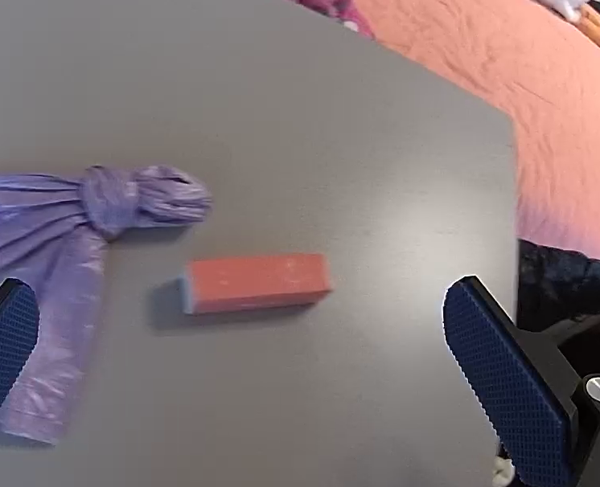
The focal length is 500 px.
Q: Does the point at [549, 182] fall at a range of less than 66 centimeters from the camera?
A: No.
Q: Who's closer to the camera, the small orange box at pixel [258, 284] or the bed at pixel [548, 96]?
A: The small orange box.
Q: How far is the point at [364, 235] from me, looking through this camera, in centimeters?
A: 27.6 centimeters.
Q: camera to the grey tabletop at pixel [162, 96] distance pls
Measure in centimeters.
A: 27.0 centimeters.
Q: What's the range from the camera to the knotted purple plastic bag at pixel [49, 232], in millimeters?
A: 193 millimeters.
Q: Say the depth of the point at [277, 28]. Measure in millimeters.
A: 335 millimeters.
